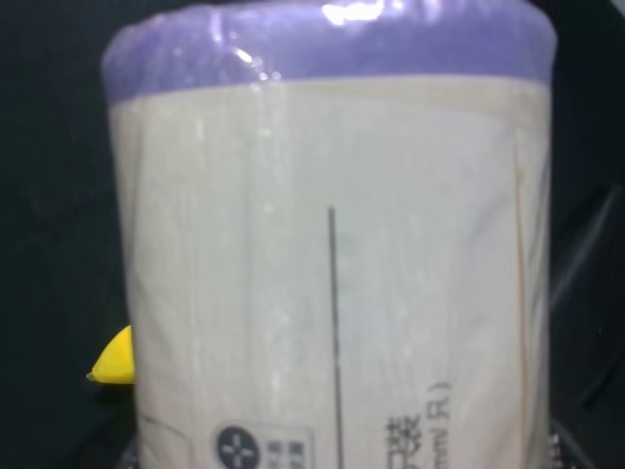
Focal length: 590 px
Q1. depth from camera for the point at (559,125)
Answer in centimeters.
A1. 41.6

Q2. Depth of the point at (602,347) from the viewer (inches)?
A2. 13.8

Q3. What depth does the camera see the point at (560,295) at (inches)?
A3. 13.6

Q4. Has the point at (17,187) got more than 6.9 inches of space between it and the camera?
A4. Yep.

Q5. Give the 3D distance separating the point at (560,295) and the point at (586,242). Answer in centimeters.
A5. 3.9

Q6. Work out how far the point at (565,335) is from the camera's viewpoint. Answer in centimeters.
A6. 34.4

